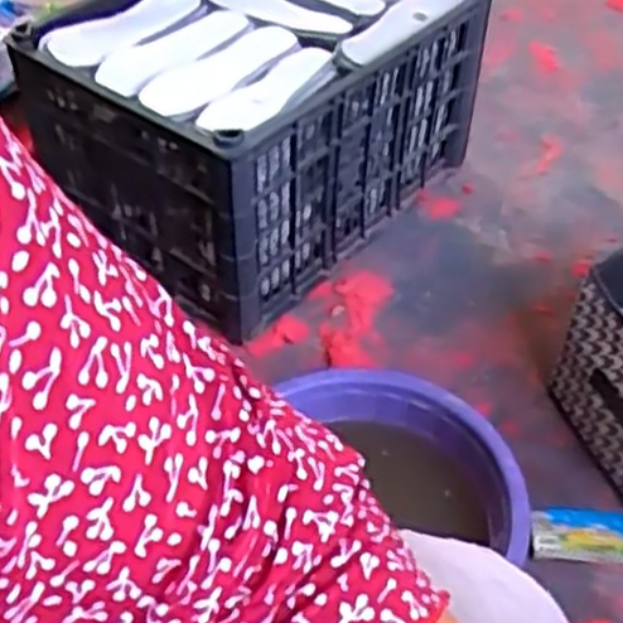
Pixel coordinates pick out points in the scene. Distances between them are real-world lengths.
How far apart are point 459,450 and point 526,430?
5.74 inches

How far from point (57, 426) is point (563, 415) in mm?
866

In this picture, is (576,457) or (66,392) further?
(576,457)

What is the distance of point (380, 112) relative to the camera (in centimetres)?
113.8

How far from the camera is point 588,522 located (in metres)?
0.917

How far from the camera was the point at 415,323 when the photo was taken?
44.85 inches

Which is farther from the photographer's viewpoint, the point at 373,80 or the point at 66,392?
the point at 373,80

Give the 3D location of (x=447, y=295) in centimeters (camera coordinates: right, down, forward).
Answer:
(18.1, -2.1, 121.6)

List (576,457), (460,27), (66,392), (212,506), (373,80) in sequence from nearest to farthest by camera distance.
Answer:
(66,392) < (212,506) < (576,457) < (373,80) < (460,27)

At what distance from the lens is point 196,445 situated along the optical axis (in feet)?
0.865

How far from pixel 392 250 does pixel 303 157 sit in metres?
0.256

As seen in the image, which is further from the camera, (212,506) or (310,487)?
(310,487)

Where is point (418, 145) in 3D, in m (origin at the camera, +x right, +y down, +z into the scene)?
(0.149, -0.231, 1.267)

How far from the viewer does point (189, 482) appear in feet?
0.858

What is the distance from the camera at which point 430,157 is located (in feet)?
4.312

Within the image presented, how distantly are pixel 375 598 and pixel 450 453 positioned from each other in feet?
2.071

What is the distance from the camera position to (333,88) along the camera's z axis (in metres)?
1.027

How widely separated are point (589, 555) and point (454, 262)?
460 millimetres

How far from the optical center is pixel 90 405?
9.07 inches

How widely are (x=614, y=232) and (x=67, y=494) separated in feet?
3.688

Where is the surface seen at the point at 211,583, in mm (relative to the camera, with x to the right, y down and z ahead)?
(-28, 77, 266)

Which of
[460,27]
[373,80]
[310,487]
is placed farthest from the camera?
[460,27]

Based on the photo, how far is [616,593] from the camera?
85.9 centimetres
